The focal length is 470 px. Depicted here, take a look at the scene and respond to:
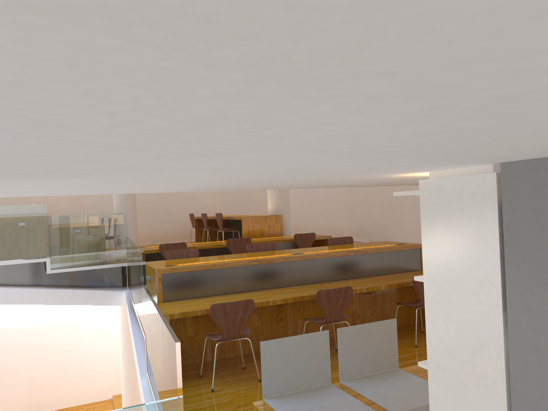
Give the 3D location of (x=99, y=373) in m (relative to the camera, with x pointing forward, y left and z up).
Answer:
(10.54, 3.88, -3.74)

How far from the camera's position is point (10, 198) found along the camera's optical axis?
9896 millimetres

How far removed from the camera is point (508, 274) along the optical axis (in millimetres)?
1437

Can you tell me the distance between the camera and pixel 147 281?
4.85 metres

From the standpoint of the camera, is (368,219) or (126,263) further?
(368,219)

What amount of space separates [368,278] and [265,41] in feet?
17.0

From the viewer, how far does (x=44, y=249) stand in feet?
22.2

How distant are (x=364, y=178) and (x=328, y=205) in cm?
843

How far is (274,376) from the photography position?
2.77 m

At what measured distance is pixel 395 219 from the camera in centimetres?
835

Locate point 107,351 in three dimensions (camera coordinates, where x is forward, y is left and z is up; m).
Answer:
(10.62, 3.73, -3.26)

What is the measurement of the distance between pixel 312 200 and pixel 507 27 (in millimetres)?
10779

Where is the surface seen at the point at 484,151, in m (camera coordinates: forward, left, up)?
(1.06, -0.47, 0.12)

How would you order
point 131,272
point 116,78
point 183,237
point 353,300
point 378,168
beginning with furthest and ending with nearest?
point 183,237 > point 131,272 > point 353,300 > point 378,168 > point 116,78

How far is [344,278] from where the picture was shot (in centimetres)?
524

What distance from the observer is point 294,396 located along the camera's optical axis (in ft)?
9.04

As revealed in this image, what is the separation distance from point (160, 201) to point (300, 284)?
22.6ft

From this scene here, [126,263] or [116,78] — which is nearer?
[116,78]

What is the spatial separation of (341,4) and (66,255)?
7.37 metres

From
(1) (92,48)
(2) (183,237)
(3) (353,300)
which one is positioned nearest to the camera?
(1) (92,48)

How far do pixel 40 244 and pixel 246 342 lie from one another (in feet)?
12.3

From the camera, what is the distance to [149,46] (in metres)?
0.29

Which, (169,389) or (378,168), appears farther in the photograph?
(169,389)
